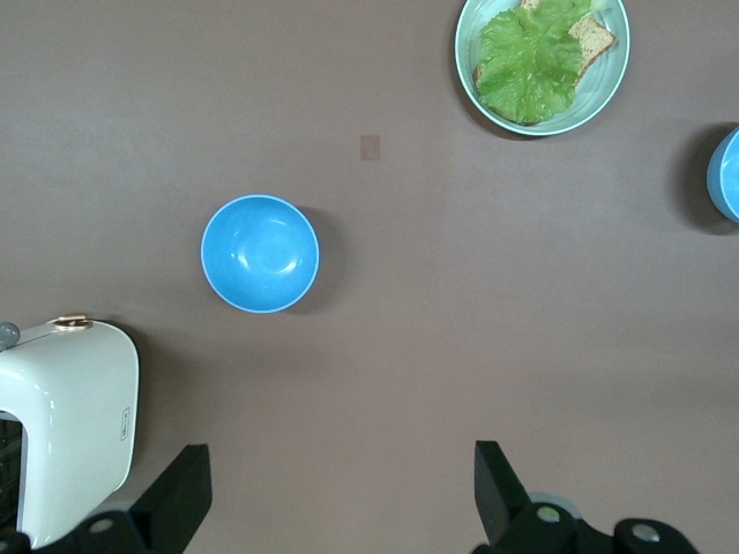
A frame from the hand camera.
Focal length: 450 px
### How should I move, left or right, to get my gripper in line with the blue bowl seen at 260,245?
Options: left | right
left

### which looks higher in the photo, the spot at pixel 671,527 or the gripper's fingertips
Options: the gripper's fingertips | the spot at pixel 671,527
the gripper's fingertips

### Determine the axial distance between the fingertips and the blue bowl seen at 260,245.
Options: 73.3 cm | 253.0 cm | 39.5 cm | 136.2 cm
39.5 cm

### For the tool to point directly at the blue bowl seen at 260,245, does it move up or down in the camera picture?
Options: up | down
up

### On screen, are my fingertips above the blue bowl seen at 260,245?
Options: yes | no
no

